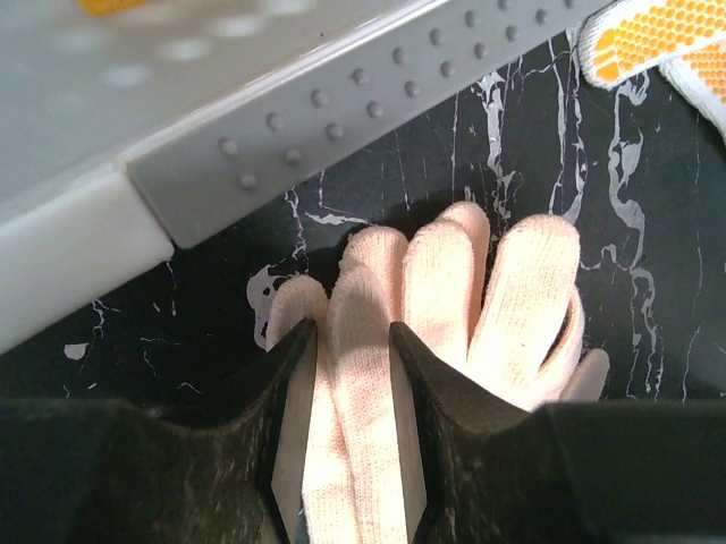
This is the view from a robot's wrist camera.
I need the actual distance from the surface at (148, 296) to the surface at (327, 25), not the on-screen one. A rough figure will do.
~96 millimeters
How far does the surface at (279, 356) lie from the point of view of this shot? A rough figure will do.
~108 millimeters
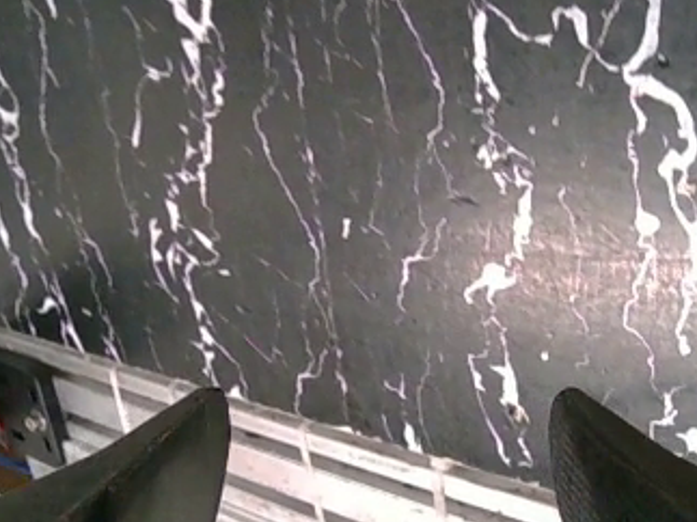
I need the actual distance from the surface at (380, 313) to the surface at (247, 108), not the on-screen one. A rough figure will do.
~92 millimeters
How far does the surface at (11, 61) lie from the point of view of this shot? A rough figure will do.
~419 millimeters
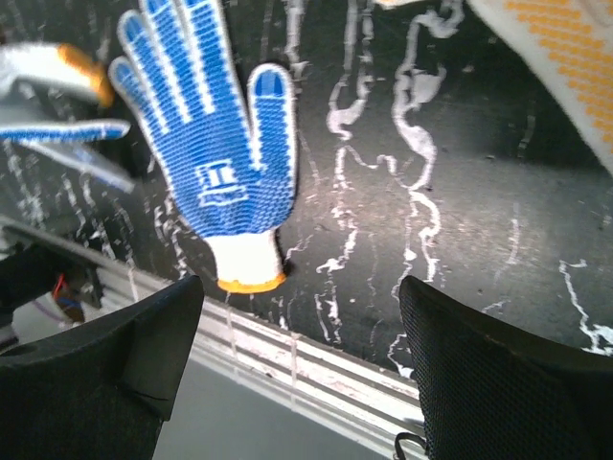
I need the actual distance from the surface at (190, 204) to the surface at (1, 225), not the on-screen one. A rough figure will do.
~411 millimeters
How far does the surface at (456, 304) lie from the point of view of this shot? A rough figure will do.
~109 millimeters
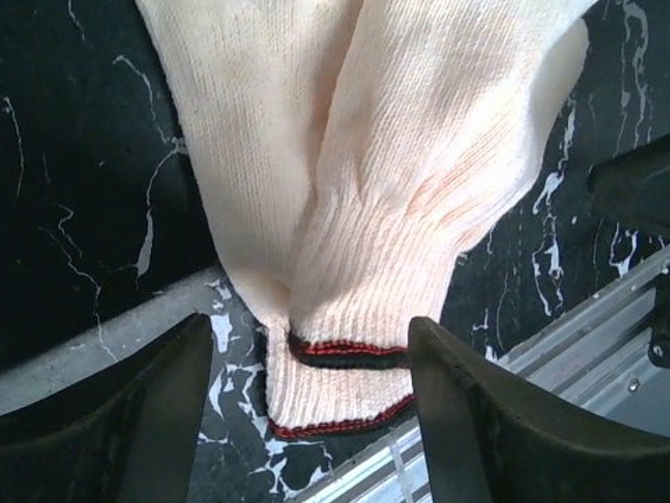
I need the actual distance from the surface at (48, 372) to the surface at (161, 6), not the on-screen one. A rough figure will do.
~102 millimeters
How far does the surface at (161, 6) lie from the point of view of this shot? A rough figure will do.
~132 millimeters
